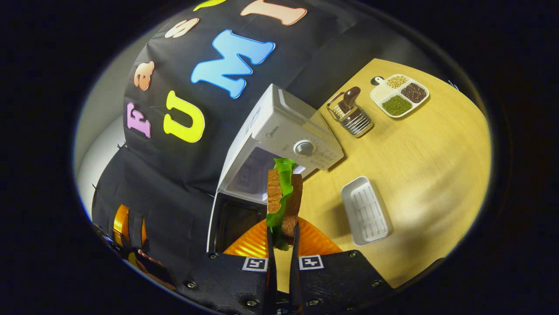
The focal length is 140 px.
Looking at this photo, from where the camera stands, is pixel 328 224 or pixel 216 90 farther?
pixel 216 90

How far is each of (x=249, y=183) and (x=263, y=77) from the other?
506 mm

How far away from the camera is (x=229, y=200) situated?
1.603ft

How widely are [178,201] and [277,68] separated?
1204 mm

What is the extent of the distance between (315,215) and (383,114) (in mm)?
374

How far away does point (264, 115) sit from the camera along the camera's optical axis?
25.8 cm

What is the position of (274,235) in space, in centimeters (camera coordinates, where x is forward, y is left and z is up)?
(10.9, 0.6, -7.6)

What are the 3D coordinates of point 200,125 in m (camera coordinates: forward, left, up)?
(0.624, 0.423, 0.206)

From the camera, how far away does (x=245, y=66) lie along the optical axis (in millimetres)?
445

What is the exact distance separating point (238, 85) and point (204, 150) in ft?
1.567

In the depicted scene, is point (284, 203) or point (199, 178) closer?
point (284, 203)

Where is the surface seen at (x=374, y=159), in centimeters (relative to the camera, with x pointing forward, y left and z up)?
(27.8, -22.2, 0.1)

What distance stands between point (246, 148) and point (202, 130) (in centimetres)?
48.1

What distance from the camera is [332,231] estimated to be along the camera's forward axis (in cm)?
29.3

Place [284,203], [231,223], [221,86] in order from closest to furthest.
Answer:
[284,203] → [231,223] → [221,86]

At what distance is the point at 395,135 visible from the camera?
0.239 m

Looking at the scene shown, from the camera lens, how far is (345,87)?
44.9 centimetres

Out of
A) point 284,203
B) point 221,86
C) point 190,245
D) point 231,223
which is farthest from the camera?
point 190,245

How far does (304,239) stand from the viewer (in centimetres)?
9.2

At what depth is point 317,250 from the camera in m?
0.075

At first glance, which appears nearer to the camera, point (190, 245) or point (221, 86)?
point (221, 86)

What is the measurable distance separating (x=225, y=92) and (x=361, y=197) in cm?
67.3

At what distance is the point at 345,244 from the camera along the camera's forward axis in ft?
0.791
